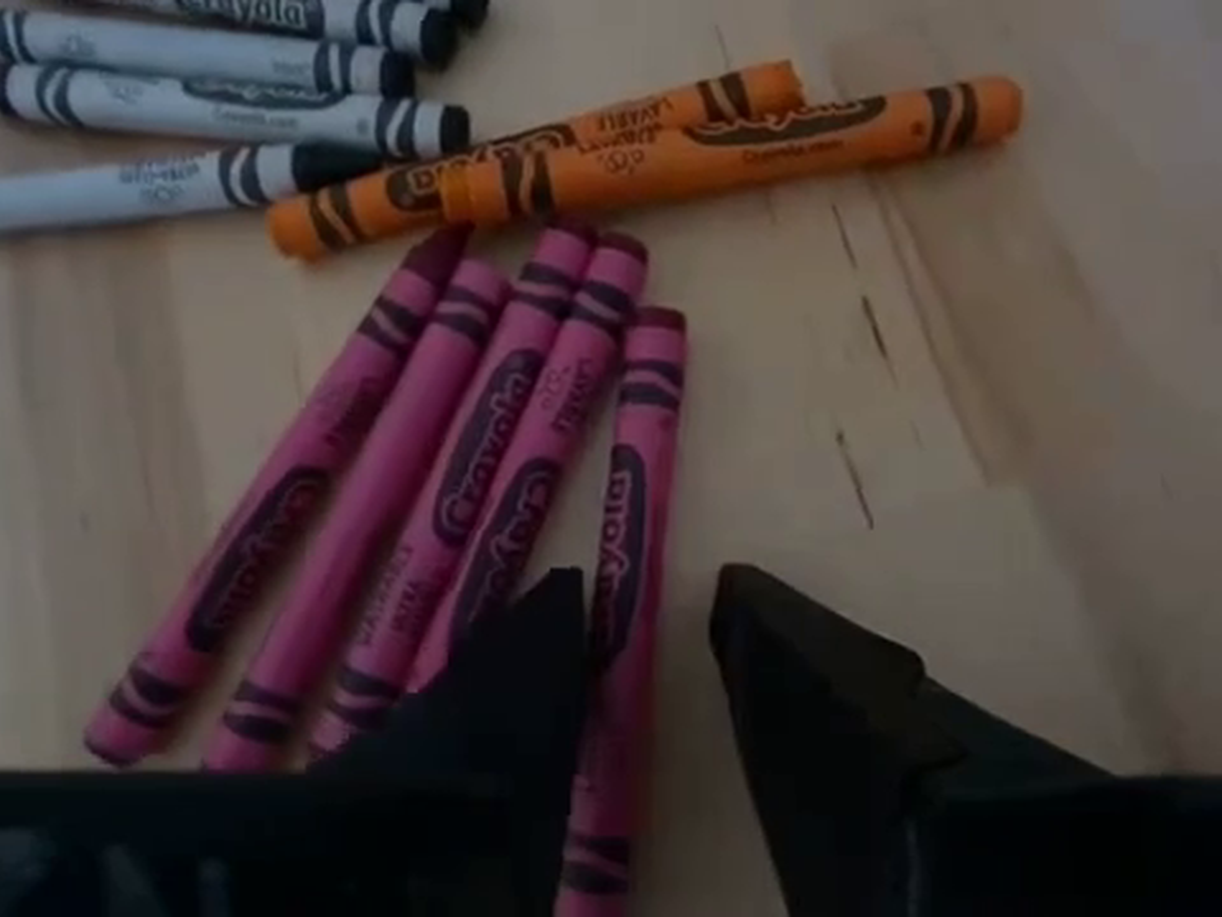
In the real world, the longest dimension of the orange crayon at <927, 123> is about 83mm.
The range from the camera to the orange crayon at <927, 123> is 116mm.
